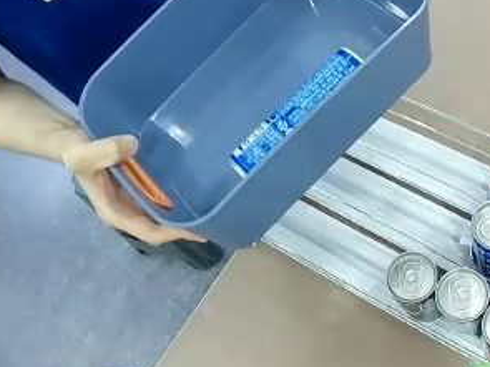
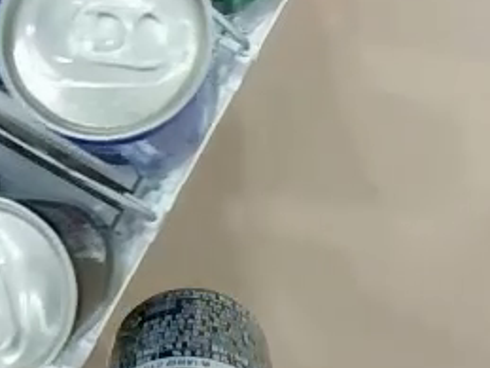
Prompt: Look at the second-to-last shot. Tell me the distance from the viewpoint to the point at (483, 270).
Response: 23.5 in

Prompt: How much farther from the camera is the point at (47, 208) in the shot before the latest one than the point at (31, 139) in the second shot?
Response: 73.3 in

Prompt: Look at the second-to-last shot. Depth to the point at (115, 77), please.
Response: 22.2 in

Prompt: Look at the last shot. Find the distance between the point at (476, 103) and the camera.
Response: 12.3 in

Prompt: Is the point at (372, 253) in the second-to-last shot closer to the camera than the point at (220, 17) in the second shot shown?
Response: No

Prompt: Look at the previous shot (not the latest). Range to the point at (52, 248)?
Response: 81.2 in

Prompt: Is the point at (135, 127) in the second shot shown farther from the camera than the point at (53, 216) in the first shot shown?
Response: No

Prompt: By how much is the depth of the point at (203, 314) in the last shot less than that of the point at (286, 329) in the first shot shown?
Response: 21.0 in

